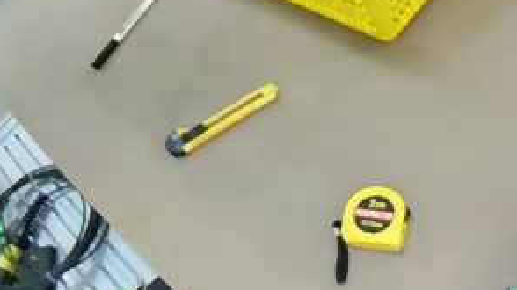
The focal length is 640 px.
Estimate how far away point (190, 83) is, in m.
0.785
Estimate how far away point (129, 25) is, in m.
0.884
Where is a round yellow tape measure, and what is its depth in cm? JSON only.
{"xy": [377, 213], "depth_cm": 58.4}
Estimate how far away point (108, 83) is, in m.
0.839
